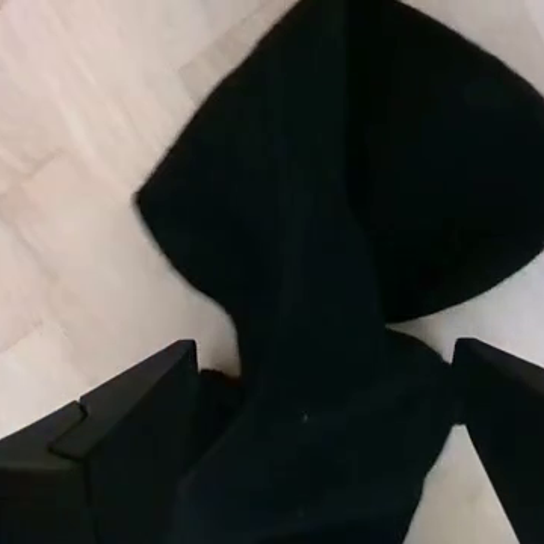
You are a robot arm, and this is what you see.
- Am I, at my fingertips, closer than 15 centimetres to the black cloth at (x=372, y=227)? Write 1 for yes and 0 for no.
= 1
